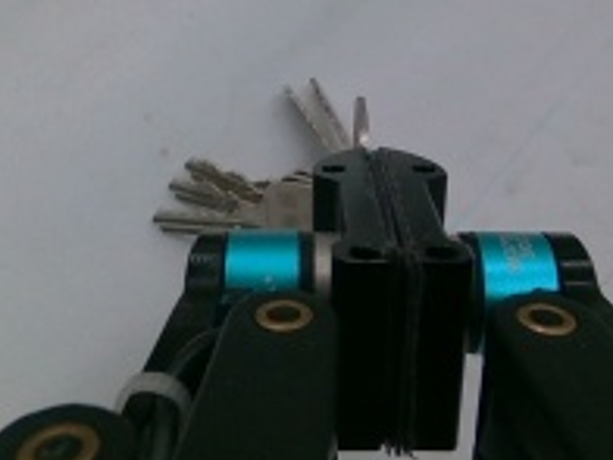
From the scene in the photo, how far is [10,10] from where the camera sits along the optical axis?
0.665 feet

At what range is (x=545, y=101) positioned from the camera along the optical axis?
183 mm

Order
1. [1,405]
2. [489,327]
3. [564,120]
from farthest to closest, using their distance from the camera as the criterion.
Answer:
[564,120] > [1,405] > [489,327]

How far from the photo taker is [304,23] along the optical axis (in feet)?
0.643

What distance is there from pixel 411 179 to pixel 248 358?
0.158 feet

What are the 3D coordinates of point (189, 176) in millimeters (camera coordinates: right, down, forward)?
(-31, -14, 180)

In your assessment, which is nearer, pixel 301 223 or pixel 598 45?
pixel 301 223

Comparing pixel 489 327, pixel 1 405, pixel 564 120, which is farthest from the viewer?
pixel 564 120

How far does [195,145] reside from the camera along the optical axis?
18.3 cm

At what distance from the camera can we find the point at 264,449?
5.6cm

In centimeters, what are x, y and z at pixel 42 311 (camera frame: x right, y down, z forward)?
(-6.5, 2.0, 16.8)

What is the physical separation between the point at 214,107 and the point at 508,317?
130 millimetres

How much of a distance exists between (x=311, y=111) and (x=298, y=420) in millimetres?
135

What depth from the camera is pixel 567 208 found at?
17.2 cm

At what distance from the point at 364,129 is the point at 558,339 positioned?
117mm

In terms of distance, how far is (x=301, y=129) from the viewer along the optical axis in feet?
0.602

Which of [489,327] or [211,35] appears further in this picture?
[211,35]

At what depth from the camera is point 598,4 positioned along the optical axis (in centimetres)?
19.4

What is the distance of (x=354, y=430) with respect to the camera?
3.41 inches

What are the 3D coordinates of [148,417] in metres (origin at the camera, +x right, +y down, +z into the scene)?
(-0.015, 0.018, 0.065)

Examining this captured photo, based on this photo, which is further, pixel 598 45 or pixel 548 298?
pixel 598 45

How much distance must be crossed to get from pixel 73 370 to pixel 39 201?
4.6 centimetres

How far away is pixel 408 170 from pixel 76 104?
4.56 inches
